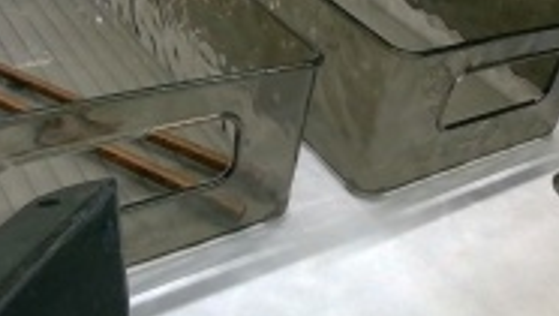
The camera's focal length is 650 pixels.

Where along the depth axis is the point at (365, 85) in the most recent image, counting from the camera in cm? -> ~27 cm
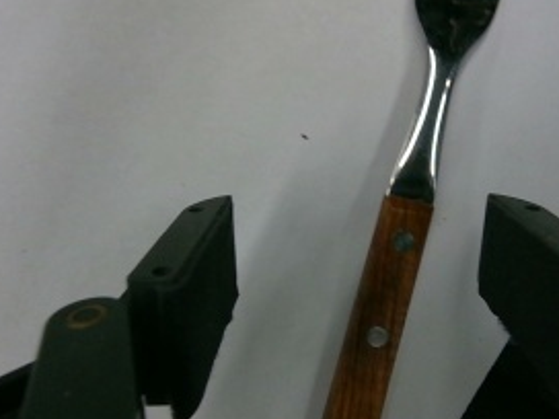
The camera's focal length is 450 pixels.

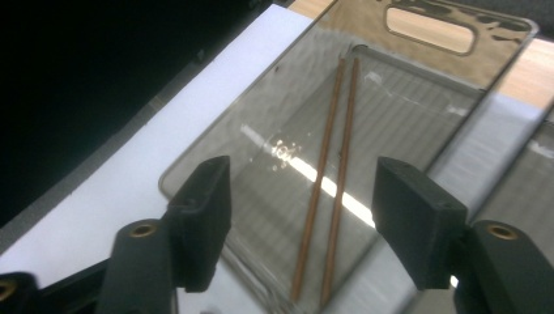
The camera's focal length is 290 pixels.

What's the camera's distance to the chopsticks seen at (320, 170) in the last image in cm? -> ~27 cm
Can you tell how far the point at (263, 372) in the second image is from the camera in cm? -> ~14 cm
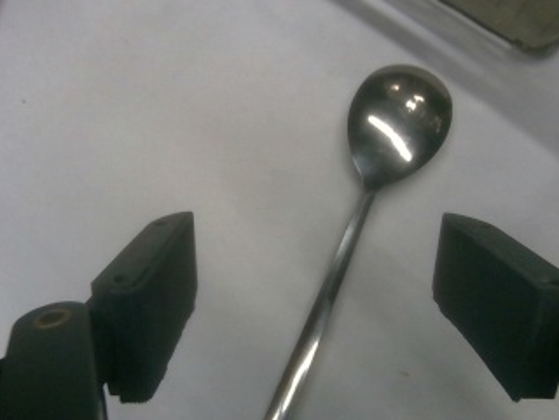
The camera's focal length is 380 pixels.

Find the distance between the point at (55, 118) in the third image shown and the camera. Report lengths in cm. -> ~102 cm
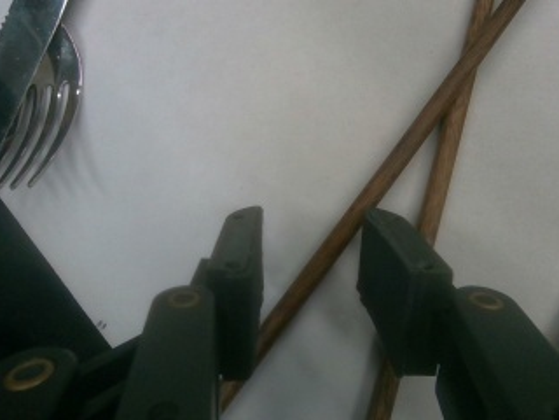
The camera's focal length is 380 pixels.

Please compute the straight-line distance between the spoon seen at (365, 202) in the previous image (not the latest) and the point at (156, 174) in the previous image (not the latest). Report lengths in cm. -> ~9 cm
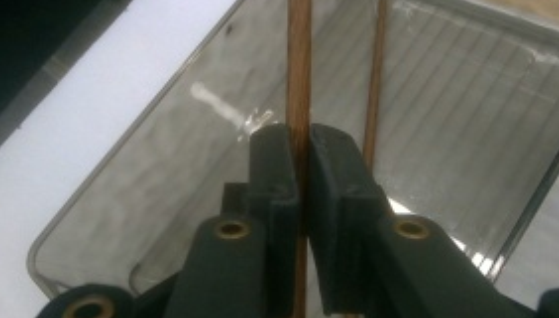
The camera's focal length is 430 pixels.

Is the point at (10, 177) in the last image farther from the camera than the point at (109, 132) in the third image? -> no
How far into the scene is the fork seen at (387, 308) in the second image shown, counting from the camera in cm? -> ~12 cm
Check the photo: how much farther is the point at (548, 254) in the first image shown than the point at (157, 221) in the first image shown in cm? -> ~5 cm
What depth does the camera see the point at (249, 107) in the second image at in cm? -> ~13 cm
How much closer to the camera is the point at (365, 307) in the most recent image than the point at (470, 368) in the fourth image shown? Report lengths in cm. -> 6 cm
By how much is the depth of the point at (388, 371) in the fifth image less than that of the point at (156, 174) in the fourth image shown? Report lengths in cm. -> 5 cm
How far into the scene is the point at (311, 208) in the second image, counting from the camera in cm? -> ~13 cm
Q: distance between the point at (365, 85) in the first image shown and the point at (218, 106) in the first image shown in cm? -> ~8 cm
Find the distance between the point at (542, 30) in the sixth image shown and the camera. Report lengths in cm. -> ~24 cm
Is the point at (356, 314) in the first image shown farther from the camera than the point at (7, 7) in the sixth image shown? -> no
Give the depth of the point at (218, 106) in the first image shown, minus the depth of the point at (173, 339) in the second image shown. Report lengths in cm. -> 15 cm
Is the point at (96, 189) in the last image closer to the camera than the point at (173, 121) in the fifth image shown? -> no
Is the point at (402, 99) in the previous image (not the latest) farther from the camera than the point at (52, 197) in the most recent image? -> no
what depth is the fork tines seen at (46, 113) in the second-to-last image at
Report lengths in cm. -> ~13 cm
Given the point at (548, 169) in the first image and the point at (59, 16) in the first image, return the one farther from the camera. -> the point at (59, 16) in the first image
